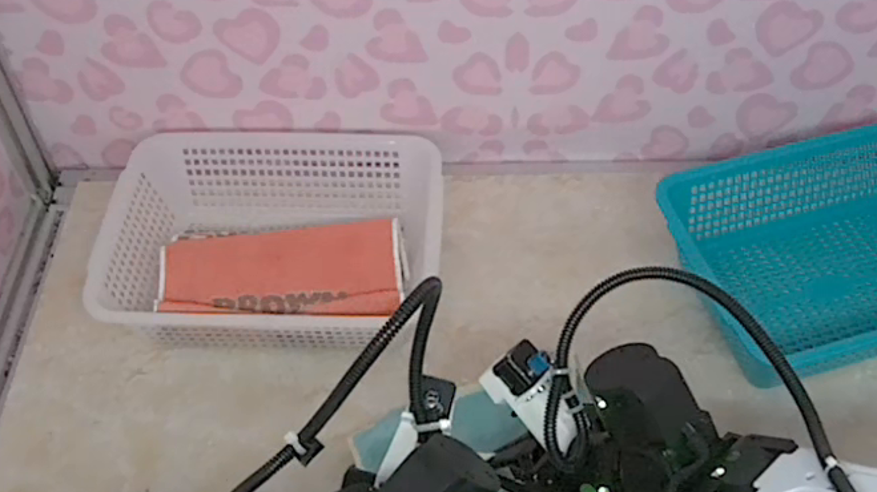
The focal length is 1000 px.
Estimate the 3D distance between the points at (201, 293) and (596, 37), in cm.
52.0
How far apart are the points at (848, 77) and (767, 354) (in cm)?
59.6
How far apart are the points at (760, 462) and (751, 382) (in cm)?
39.5
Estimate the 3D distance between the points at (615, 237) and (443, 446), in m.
0.566
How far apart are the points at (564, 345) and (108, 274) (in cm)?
51.2
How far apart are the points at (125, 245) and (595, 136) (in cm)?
56.5
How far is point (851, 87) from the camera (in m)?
1.177
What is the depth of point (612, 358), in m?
0.738
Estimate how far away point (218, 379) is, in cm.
104.0
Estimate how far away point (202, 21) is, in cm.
110.6
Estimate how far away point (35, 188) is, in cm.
125.4
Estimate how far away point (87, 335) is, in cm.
108.7
